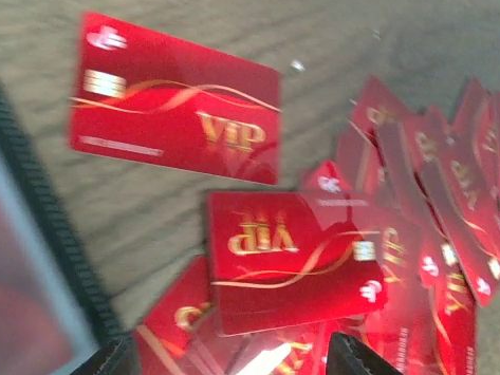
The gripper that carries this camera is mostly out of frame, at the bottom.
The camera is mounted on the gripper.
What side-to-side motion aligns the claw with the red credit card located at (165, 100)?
2.6 cm to the left
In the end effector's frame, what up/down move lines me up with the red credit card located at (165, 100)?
4.3 cm up
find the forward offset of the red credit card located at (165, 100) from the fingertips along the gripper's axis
9.0 cm
